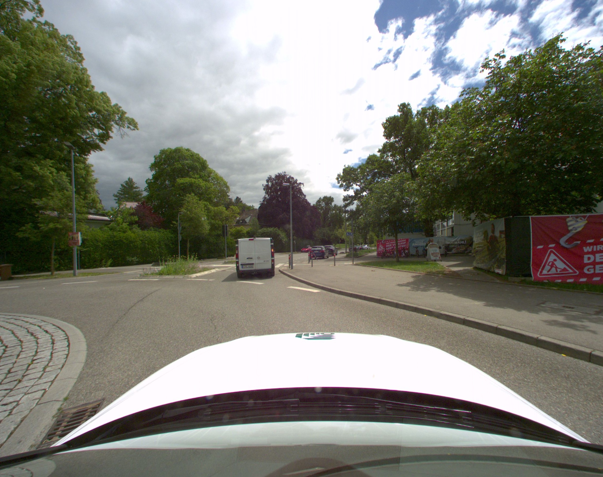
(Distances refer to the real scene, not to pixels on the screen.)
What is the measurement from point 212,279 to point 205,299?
4.69 metres

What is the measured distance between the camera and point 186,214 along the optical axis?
25941mm

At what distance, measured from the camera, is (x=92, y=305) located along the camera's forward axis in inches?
274

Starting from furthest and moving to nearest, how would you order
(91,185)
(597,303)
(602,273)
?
(91,185), (602,273), (597,303)

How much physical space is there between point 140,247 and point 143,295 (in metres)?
21.0

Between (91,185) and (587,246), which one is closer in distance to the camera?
(587,246)

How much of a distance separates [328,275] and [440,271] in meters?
4.66

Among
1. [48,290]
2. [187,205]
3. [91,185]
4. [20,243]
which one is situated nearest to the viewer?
[48,290]

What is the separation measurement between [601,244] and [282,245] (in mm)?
50568

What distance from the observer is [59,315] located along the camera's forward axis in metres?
6.07

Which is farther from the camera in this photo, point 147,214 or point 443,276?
point 147,214

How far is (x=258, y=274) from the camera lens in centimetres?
1120

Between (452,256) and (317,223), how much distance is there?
50274 millimetres

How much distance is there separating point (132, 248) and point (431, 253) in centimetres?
2791

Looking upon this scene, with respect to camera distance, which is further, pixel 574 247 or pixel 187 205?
pixel 187 205

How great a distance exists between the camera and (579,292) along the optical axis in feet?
17.5

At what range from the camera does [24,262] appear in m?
18.3

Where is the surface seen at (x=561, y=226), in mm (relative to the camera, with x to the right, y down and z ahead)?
(7547, -346, 6624)

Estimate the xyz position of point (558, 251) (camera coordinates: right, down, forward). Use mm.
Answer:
(7547, 369, 6689)

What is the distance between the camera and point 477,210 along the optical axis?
410 inches

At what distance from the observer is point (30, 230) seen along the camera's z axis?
16214 mm

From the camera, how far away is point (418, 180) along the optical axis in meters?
9.12

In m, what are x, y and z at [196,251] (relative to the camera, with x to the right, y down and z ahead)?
(-13.86, 1.74, 32.19)
